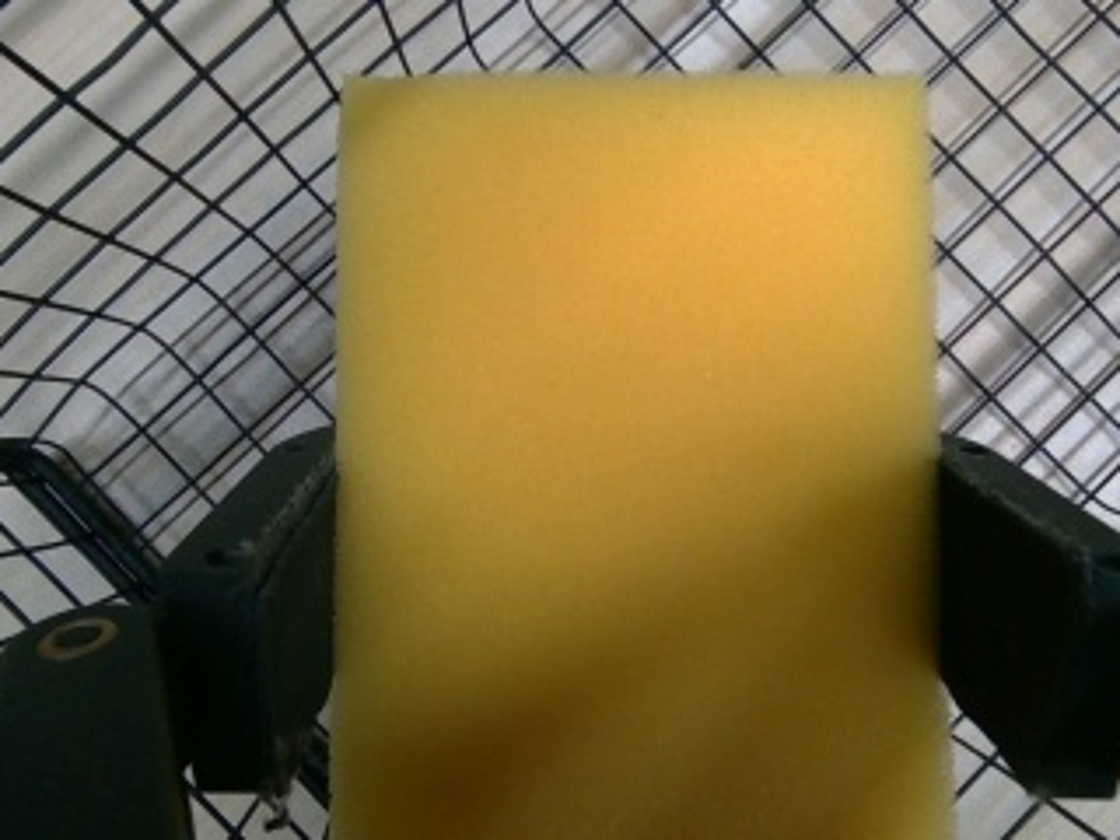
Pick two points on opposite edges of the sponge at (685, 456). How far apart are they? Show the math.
Physical span ≈ 6.5 cm
Edges: (341, 456), (932, 456)
Span in pixels = 932 − 341 = 591 px
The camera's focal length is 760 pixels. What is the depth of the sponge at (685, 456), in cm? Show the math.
Distance = focal length × physical span ÷ span in pixels = 760 × 6.5 ÷ 591 = 8.4 cm
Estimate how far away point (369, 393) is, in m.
0.083
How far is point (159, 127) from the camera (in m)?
0.140
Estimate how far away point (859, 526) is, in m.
0.083
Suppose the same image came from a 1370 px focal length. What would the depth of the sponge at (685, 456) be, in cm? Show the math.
Distance = focal length × physical span ÷ span in pixels = 1370 × 6.5 ÷ 591 = 15.1 cm
